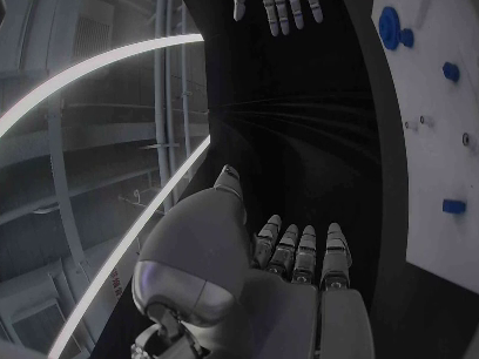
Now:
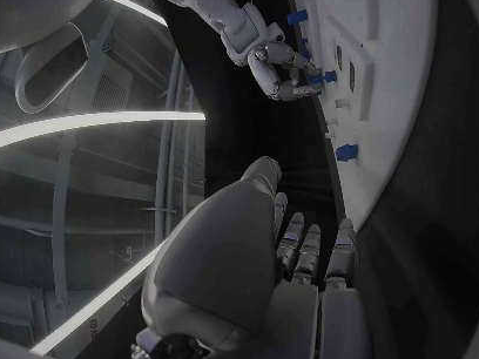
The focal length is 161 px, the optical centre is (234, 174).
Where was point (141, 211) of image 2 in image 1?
[143, 151]
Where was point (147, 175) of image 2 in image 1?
[144, 111]
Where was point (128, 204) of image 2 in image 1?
[128, 146]
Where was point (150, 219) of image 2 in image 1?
[154, 157]
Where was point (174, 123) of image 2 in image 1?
[167, 50]
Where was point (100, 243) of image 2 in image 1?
[106, 194]
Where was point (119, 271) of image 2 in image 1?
[129, 215]
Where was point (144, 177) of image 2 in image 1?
[142, 115]
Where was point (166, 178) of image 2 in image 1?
[164, 110]
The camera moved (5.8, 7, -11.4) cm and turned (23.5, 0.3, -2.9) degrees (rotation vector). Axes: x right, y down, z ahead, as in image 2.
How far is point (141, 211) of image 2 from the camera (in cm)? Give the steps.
In image 1: (143, 151)
Lens distortion: too large to triangulate
Estimated depth ≈ 213.6 cm
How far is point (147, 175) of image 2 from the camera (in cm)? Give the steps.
In image 1: (144, 111)
Lens distortion: too large to triangulate
Estimated depth ≈ 229.3 cm
